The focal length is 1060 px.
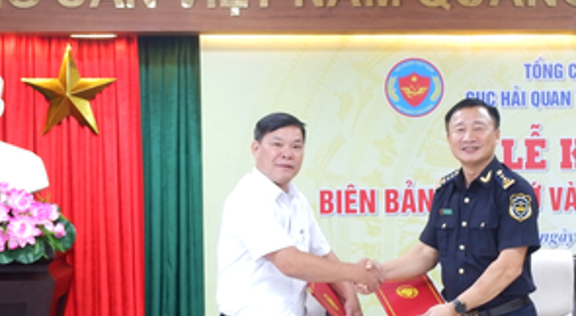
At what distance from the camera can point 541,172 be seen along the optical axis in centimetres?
561

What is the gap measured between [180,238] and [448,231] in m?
2.01

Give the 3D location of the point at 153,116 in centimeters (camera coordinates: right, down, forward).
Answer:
(-72, -22, 577)

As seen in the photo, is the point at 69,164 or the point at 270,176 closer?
the point at 270,176

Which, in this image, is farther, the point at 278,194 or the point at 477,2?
the point at 477,2

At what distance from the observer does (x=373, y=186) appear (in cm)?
567

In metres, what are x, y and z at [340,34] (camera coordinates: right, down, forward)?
(0.28, -0.66, 5.63)

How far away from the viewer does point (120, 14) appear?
551 cm

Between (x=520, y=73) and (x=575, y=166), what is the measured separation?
585 millimetres

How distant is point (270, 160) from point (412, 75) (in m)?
2.00

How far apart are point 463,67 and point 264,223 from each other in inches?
90.5

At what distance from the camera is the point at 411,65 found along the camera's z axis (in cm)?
565

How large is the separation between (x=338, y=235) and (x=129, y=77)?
1393 millimetres

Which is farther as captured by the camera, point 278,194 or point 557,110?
point 557,110

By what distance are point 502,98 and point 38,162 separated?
96.5 inches

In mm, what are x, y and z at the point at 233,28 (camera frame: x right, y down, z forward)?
(-278, -667, 5504)

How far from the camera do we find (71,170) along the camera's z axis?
5.70 m

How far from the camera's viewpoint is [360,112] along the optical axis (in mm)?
5680

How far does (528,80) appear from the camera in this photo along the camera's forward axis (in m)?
5.62

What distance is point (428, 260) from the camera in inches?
170

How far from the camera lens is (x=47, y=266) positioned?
16.9ft
